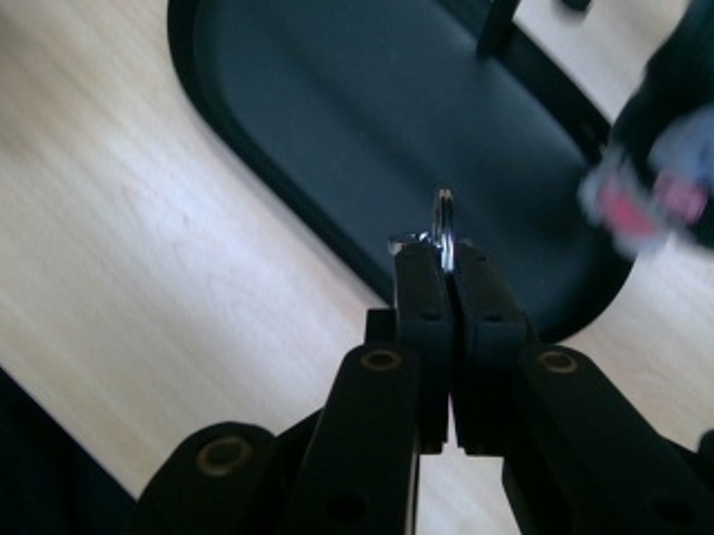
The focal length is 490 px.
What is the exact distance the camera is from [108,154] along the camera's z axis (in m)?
0.308

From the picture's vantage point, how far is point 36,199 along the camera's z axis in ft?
1.035

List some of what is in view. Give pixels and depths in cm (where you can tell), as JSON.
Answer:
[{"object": "blurred charm", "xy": [699, 168], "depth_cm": 14.1}, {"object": "small metal key ring", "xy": [442, 224]}]

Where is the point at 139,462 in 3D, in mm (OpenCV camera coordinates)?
(-138, 125, 321)

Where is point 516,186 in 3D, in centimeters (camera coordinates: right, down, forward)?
(9.4, -4.8, 27.7)

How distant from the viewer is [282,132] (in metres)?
0.292

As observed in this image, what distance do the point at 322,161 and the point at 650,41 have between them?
0.202 m

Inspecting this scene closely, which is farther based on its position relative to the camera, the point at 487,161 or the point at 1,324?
the point at 1,324

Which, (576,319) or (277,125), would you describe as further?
(277,125)

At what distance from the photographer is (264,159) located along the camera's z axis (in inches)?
11.61

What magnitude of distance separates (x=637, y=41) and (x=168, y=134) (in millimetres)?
281

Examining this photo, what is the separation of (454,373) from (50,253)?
0.312 meters

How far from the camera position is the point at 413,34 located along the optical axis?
277mm

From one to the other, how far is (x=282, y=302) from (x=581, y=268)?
0.181 meters

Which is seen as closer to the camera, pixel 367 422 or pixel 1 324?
pixel 367 422

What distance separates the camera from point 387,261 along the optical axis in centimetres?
29.1

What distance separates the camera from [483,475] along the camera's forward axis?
29.5 centimetres

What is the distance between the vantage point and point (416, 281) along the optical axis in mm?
95
